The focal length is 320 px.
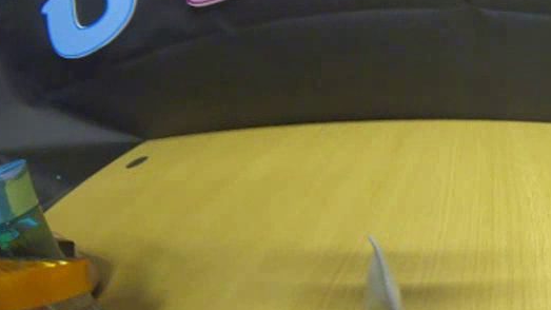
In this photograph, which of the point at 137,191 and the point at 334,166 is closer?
the point at 334,166

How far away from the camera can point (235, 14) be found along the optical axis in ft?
1.55

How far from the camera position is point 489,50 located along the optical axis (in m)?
0.35

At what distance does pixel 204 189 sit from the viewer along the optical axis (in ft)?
1.40

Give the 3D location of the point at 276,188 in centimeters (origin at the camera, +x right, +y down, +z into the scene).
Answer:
(0.2, 4.2, 36.1)

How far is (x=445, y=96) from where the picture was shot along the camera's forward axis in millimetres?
435

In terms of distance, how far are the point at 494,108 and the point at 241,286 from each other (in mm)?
448

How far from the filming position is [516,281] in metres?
0.14

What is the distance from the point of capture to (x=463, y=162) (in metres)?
0.31

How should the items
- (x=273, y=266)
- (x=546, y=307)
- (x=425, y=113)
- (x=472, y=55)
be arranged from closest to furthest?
(x=546, y=307), (x=273, y=266), (x=472, y=55), (x=425, y=113)

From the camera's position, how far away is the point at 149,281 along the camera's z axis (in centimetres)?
27.8

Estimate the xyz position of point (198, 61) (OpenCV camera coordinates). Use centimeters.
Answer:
(-16.6, -21.2, 57.4)

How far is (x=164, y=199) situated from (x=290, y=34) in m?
0.33

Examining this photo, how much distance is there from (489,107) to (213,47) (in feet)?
1.58

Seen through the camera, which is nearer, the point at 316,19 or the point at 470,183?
the point at 470,183

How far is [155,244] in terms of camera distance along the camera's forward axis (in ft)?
1.12

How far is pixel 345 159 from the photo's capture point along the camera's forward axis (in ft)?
1.27

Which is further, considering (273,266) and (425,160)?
(425,160)

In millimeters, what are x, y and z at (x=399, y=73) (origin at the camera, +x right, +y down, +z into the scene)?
(173, -148, 444)

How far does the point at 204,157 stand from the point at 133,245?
0.24m

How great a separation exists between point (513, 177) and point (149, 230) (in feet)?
1.42

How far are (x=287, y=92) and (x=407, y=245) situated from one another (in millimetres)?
405

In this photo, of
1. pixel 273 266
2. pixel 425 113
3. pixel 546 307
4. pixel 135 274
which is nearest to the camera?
pixel 546 307
